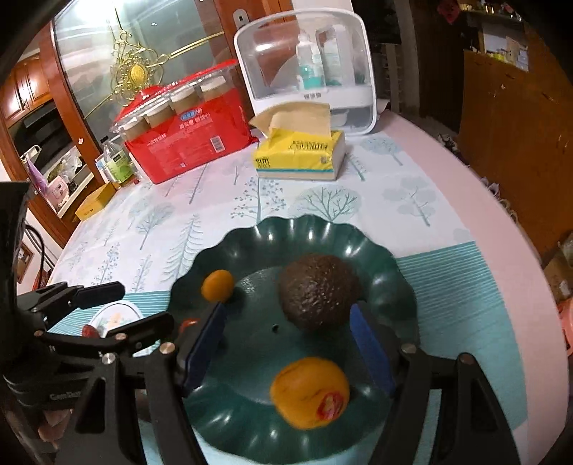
Is the distance from the camera to the spot at pixel (457,154) smaller than the distance from the camera to the spot at pixel (349,161)? Return a boolean.
False
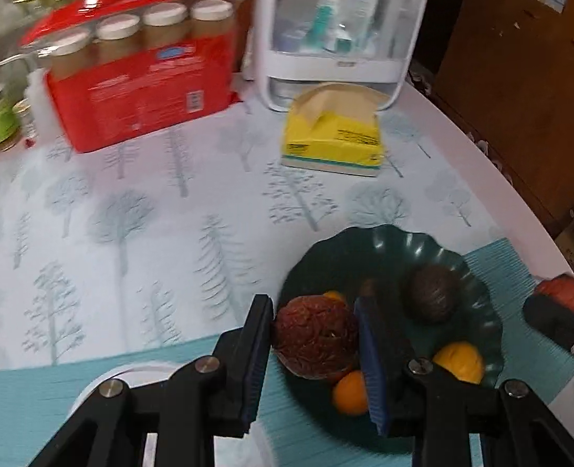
Is the distance from the camera to the spot at pixel (74,40) smaller than the distance from the camera to the spot at pixel (438,168)? Return a boolean.
True
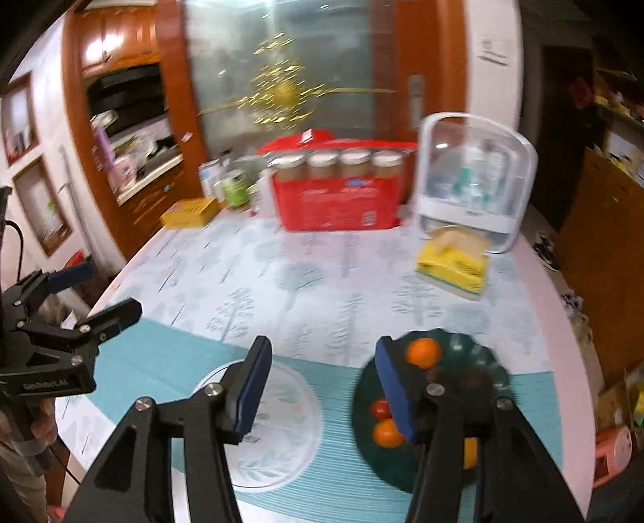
Is the distance from the camera to the spot at pixel (354,444) smaller than the distance from the camera to the spot at pixel (401,133)? Return a boolean.
True
